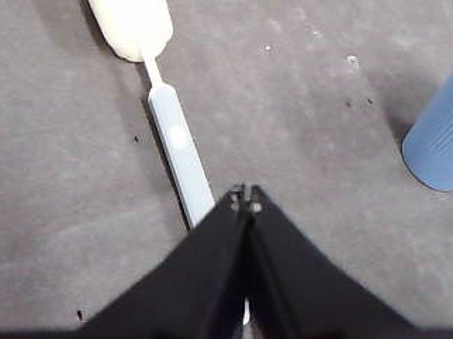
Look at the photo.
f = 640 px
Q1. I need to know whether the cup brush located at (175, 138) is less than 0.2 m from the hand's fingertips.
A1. nope

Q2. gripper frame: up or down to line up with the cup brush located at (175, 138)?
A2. down

